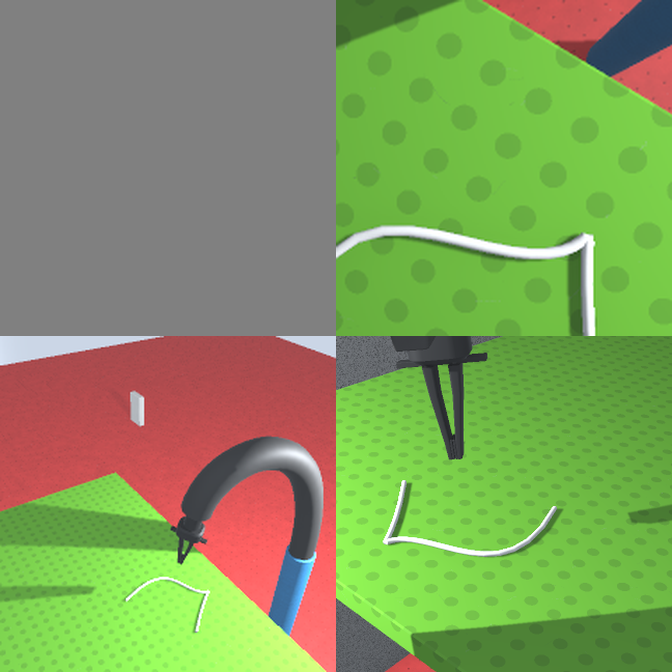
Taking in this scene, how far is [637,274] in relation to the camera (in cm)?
27.7

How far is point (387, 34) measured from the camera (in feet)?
0.863

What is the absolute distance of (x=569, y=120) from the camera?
0.886 ft

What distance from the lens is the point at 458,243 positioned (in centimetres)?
26.6

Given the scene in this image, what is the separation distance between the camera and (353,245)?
10.44 inches

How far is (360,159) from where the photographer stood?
0.267m

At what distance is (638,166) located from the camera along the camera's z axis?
27.3 cm

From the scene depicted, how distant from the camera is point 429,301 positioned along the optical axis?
0.274 metres

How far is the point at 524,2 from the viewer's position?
114.0 centimetres
